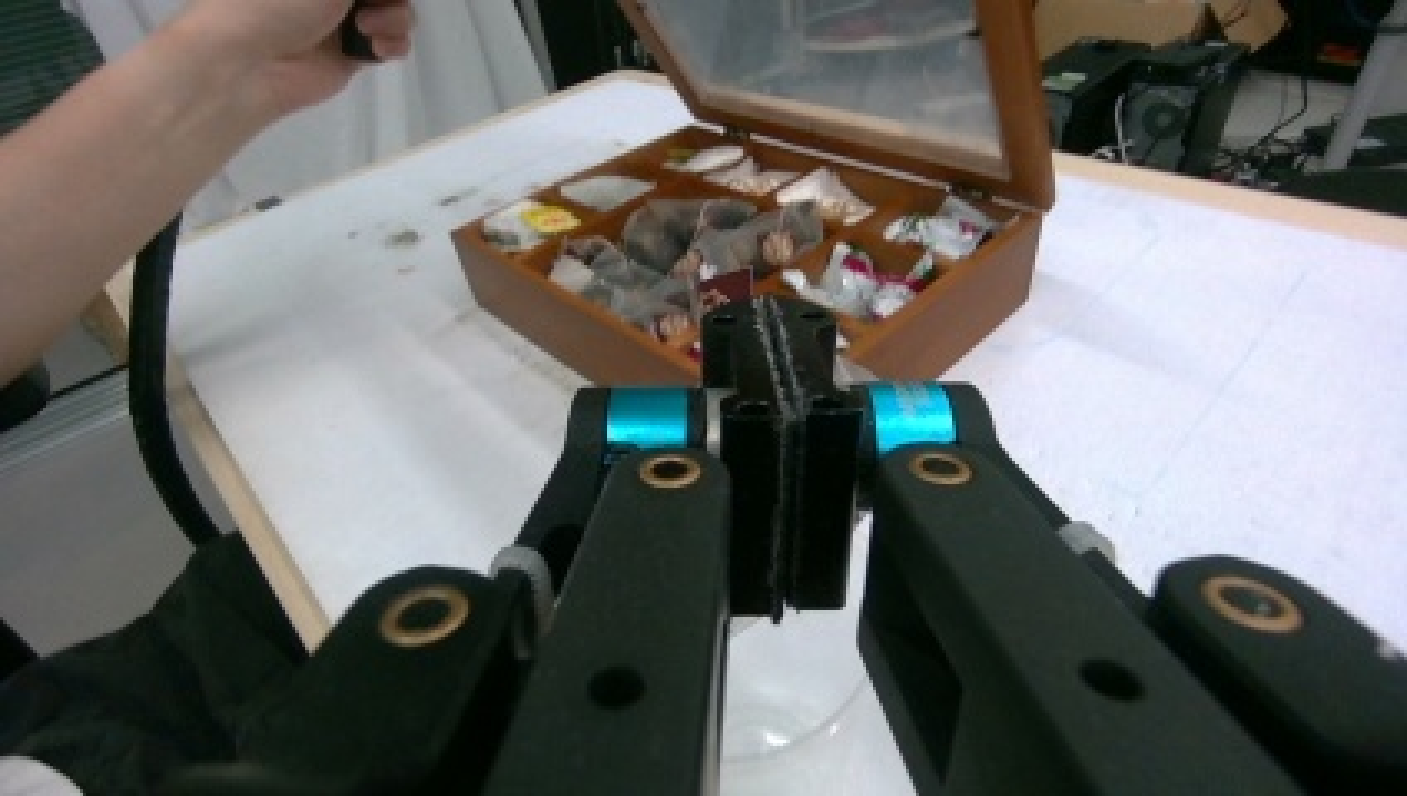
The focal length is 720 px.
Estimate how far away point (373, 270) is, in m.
0.507
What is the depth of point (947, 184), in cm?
38.6
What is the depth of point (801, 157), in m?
0.442
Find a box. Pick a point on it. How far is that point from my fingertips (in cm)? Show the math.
Where the fingertips would meet: pixel (760, 438), depth ~ 11.2 cm
Box: pixel (861, 91), depth ~ 36.2 cm
Ahead = object depth - fingertip depth = 36.2 - 11.2 = 25.0 cm
Right of the fingertips ~ 7.1 cm
Down from the fingertips ~ -16.0 cm
Distance = sqrt(ahead**2 + right**2 + down**2) = sqrt(25.0**2 + 7.1**2 + (-16.0)**2) = 30.5 cm
